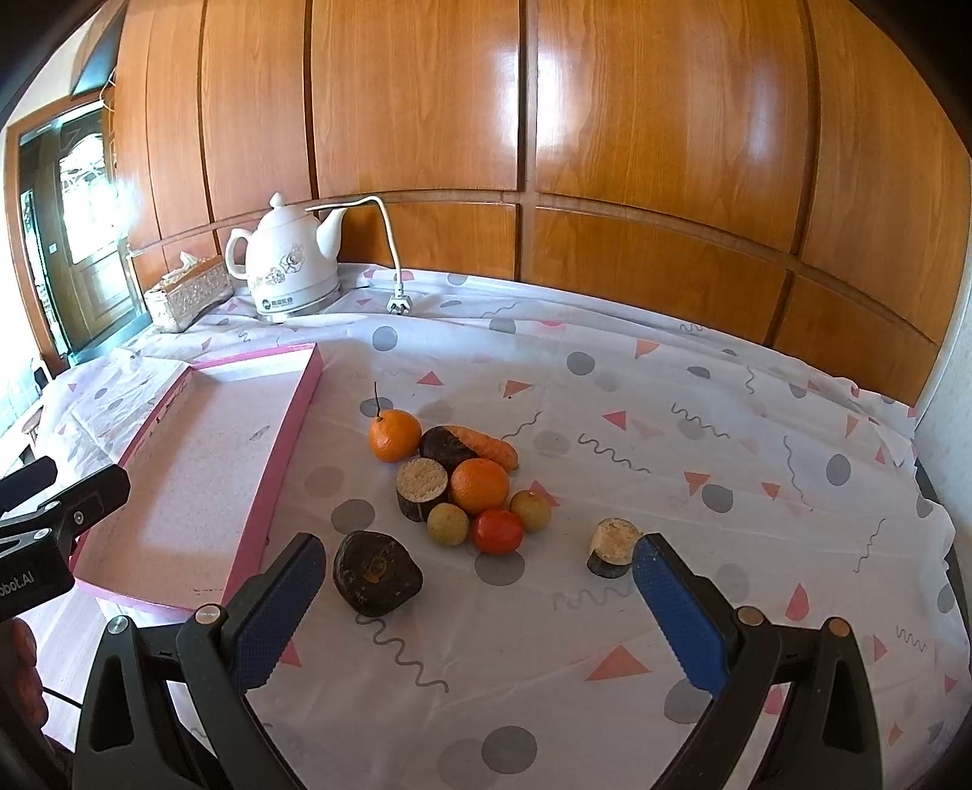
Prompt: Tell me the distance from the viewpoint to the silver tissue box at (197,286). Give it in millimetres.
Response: 540 millimetres

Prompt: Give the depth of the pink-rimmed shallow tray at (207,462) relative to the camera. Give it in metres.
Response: 0.271 metres

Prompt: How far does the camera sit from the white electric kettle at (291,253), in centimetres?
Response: 45.1 centimetres

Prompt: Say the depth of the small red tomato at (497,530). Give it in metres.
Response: 0.217 metres

